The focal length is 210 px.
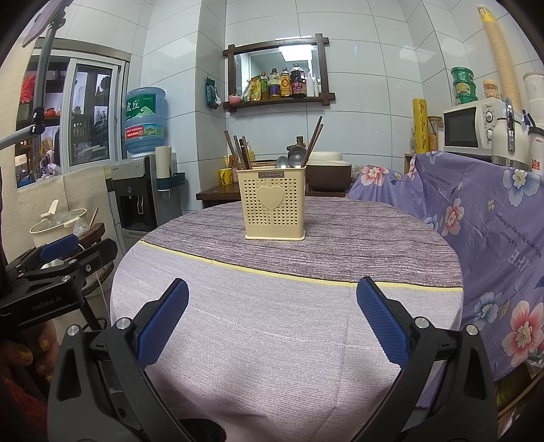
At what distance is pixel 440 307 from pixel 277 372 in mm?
225

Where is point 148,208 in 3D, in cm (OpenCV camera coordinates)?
(-65.8, -5.8, 97.4)

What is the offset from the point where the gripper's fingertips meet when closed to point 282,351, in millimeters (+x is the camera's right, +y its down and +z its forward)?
(8, 97, 52)

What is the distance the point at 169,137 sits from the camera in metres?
1.115

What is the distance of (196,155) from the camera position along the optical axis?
1.115 m

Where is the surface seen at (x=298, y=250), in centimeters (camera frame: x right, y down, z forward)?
(5.1, 6.0, 40.5)

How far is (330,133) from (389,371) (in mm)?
1390

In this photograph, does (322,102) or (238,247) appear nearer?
(238,247)

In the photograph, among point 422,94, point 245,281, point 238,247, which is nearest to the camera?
point 245,281

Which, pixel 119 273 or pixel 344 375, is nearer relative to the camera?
pixel 344 375

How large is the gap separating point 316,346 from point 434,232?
439 millimetres

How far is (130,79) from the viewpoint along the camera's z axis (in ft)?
3.095

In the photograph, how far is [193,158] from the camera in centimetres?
112.4

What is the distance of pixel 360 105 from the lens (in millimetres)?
1178

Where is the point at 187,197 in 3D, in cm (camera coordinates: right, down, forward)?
(-52.0, -13.4, 120.9)

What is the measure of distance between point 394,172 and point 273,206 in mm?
766

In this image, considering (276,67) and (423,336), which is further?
(276,67)

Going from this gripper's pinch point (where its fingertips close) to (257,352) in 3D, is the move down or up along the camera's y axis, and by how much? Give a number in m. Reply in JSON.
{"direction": "down", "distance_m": 0.099}

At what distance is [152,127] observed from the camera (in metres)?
0.935

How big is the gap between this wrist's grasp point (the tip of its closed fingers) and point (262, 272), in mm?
214

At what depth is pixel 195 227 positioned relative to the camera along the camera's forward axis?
56.6 cm

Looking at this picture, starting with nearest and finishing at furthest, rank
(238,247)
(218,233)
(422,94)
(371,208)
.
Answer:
(238,247), (218,233), (371,208), (422,94)

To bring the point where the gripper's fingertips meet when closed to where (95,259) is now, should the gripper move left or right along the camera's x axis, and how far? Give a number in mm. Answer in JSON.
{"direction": "left", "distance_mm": 134}

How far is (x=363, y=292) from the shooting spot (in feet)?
0.333

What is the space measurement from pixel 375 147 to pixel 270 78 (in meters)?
0.860

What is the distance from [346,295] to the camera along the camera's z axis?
0.856 feet

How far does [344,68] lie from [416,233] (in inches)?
50.78
